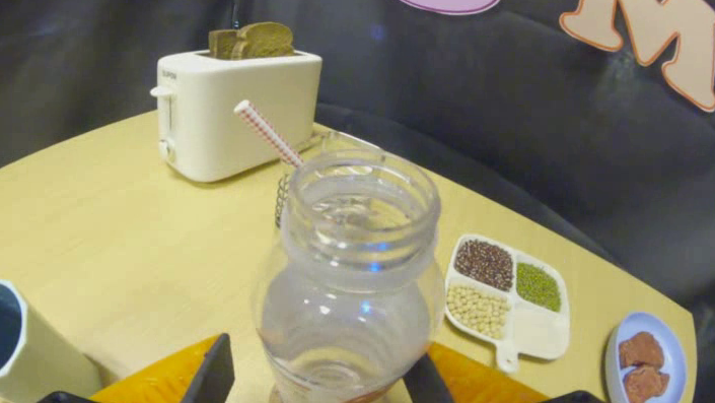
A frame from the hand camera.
Q: Find the real distance, not the image one, between the pale wooden table near (118,247) and pixel (123,31).
A: Approx. 0.737 m.
Q: Need depth of the pale wooden table near (118,247) from the camera.
A: Approx. 0.289 m.
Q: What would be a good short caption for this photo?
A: Breakfast items on a tabletop
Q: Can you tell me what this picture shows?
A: A clear jar stands in front of the camera on a pale wooden table, with a white toaster holding bread, a striped straw, a divided dish of beans and a bowl of brownish-red pieces around it.
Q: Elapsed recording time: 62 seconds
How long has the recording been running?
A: 62 seconds
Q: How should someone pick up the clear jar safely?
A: Grip it gently and keep it upright
